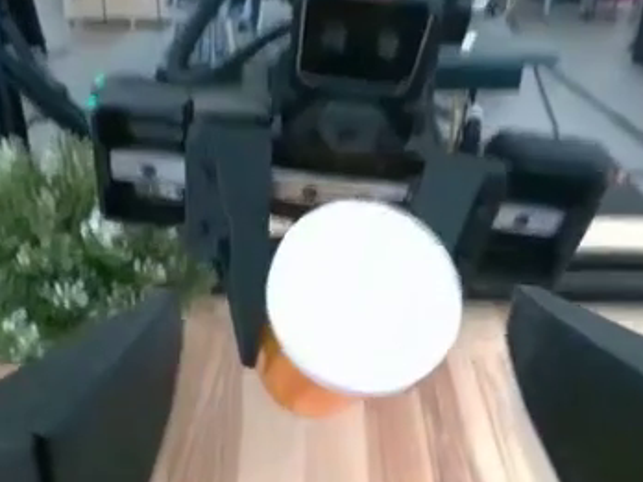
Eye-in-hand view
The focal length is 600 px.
Operator: Can you tell me whether the point at (551, 403) or the point at (194, 353) is closer to the camera?
Robot: the point at (551, 403)
Operator: So how far is the point at (551, 403) from the point at (257, 444)? Say it as you would aloud.
Robot: three hundred sixty-eight millimetres
Operator: need distance the point at (302, 161) to the point at (366, 226)
Say it as you would aloud.
Robot: eighty-five millimetres
Operator: I'd like to know which is nearer the camera: the point at (302, 161) or the point at (257, 444).
Robot: the point at (302, 161)
Operator: From the point at (401, 279), how far is the point at (588, 401)? Say it as you would aloud.
Robot: fifty-nine millimetres
Operator: Report the depth value at the point at (366, 226). Say it as you would aloud.
Robot: one hundred forty-four millimetres
